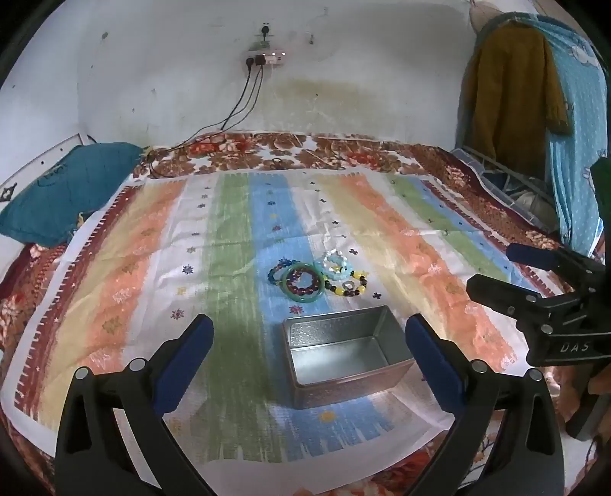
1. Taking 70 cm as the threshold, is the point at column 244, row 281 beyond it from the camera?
no
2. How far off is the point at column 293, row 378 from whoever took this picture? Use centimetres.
about 21.1 cm
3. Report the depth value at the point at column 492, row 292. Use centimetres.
about 10.7 cm
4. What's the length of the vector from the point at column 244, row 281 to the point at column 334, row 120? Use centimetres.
about 94.3 cm
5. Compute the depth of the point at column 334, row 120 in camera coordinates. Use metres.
about 1.003 m
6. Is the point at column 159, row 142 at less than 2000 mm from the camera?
yes
